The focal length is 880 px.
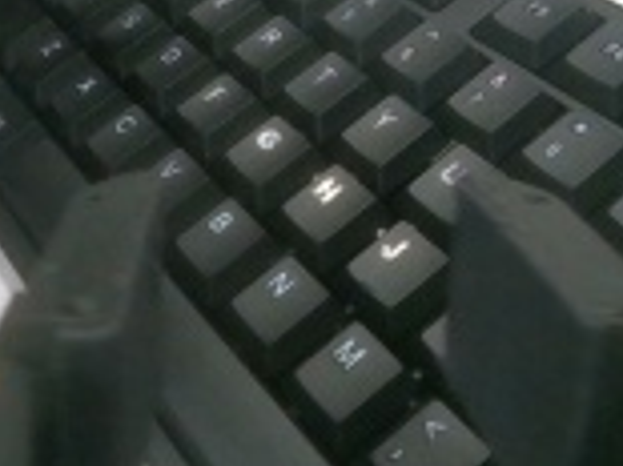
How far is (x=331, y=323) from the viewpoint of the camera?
6.08 inches

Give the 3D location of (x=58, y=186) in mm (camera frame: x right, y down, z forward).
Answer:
(-55, -10, 184)

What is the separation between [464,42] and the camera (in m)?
0.18

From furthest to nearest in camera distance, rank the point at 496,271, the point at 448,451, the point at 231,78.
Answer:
the point at 231,78 → the point at 448,451 → the point at 496,271

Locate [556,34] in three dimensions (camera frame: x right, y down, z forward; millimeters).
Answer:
(48, -40, 176)

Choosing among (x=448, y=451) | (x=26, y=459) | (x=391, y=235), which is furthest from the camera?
(x=391, y=235)

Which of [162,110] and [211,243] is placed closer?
[211,243]

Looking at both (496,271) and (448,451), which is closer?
(496,271)

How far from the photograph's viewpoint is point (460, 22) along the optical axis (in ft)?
0.62

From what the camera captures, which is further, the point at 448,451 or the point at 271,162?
the point at 271,162

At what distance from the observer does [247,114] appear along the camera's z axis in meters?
0.18

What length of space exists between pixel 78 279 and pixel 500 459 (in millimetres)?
47

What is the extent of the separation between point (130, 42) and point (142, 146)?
0.03 m

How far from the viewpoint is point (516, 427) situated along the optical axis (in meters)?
0.09

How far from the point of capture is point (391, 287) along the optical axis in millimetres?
152

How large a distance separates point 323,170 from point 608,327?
4.07 inches

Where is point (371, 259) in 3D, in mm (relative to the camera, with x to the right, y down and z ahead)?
(10, 4, 156)

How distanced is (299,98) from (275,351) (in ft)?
0.18

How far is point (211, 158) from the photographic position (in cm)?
18.1

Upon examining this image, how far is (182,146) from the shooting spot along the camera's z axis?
189 millimetres

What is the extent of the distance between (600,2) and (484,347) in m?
0.11

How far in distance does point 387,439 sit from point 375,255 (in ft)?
0.11

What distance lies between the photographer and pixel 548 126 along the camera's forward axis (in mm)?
168
